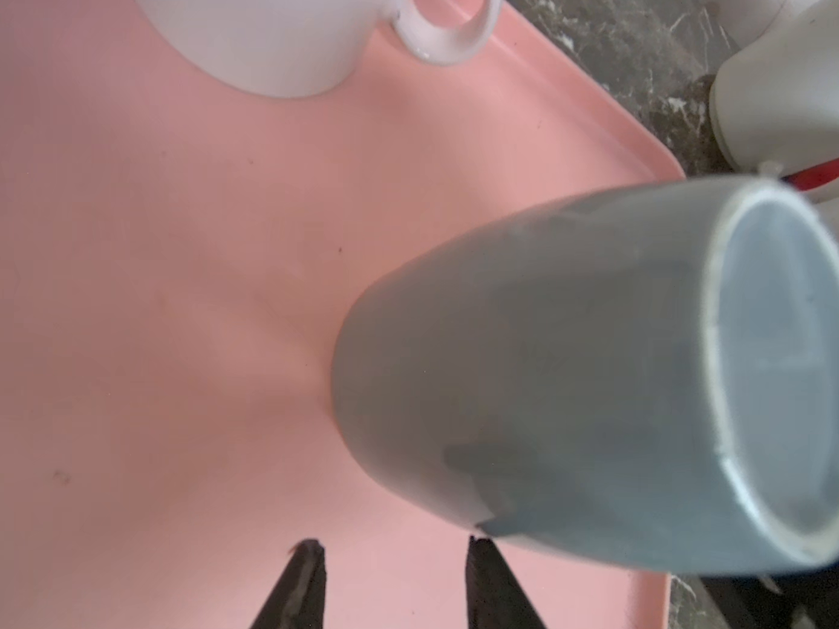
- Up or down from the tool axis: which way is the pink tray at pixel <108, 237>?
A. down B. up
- B.
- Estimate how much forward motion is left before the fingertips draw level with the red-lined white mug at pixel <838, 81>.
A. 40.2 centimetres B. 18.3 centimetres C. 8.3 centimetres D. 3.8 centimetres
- B.
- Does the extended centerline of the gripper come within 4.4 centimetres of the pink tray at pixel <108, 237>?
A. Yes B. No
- B.
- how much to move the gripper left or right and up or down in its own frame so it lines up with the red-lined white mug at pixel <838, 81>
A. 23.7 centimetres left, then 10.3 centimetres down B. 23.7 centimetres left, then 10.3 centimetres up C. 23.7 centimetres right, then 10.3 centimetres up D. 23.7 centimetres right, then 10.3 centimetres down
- C.
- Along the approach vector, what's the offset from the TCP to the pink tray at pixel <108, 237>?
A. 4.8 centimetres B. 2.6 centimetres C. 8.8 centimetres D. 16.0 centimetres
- A.
